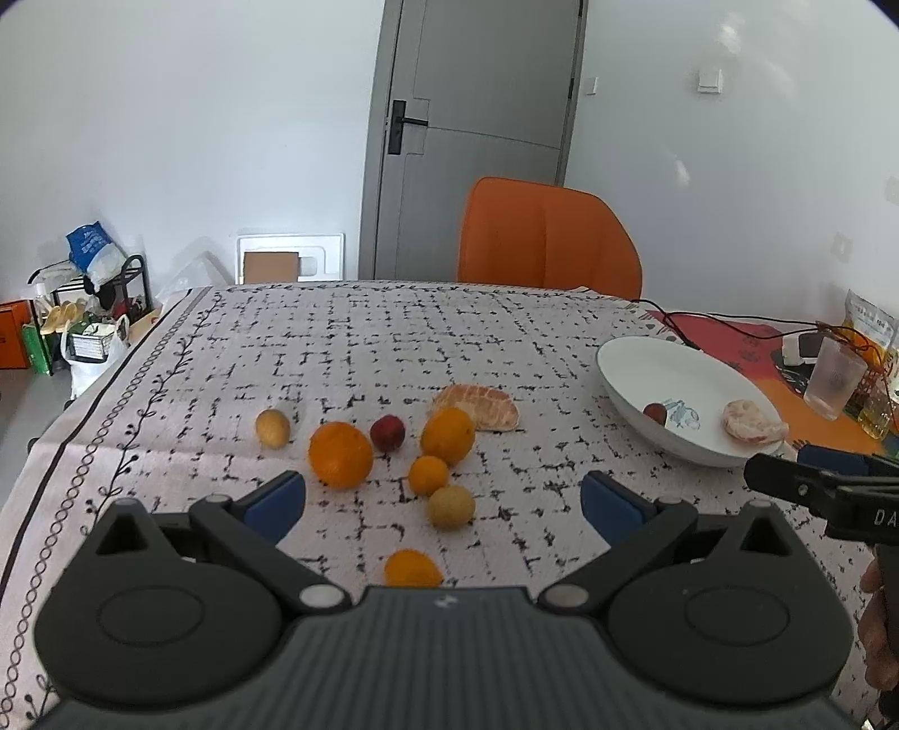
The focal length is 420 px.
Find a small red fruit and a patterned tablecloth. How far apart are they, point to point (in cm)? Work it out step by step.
Small red fruit: pixel (386, 433), depth ≈ 28.1 cm
Patterned tablecloth: pixel (394, 348), depth ≈ 40.6 cm
Gap in the image plane ≈ 6.6 cm
Depth gap = 40.6 - 28.1 = 12.5 cm
Distance = √(gap in the image plane² + depth gap²) = √(6.6² + 12.5²) = 14.1 cm
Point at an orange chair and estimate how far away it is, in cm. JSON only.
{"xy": [548, 236], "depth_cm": 90.3}
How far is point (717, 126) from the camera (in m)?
0.843
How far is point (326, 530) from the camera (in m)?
0.223
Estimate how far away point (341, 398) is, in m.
0.326
